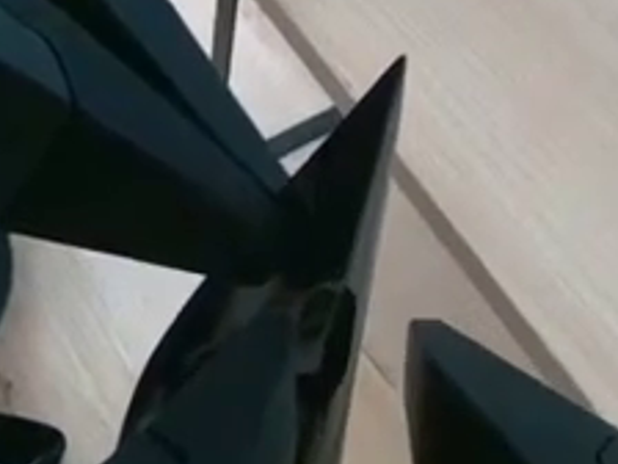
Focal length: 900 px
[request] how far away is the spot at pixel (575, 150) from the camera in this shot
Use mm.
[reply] 254 millimetres
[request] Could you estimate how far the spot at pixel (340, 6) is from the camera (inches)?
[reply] 10.8 inches
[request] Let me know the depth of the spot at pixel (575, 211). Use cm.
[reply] 24.4 centimetres
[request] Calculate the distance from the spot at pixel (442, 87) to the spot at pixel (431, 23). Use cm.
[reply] 2.4 centimetres
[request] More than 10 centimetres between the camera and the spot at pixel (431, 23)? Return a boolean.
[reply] true
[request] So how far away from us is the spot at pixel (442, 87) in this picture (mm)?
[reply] 260 millimetres
